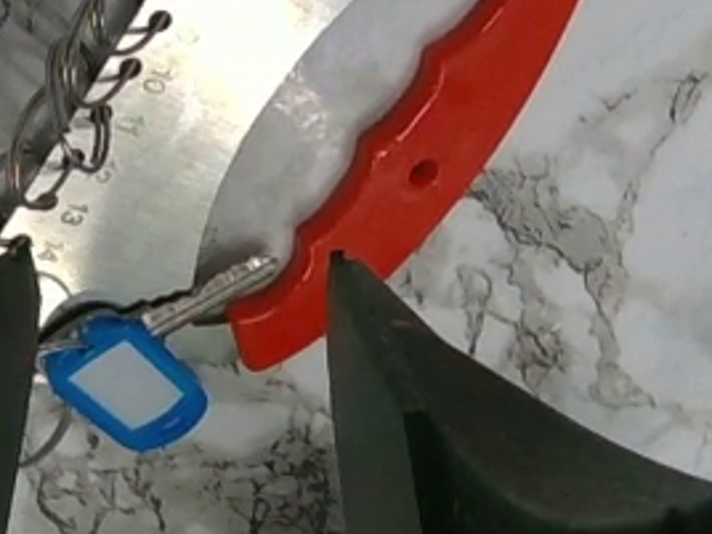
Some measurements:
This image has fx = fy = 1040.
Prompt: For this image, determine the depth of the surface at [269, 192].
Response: ~21.1 cm

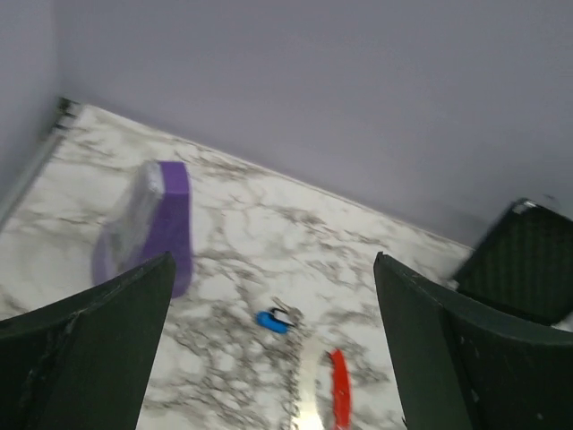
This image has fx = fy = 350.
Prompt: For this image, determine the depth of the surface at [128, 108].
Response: ~57.0 cm

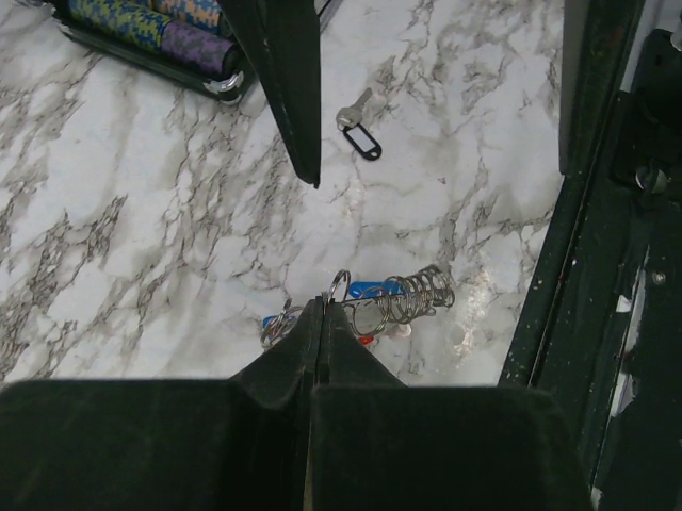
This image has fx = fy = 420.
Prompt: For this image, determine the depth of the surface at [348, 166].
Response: ~40.4 cm

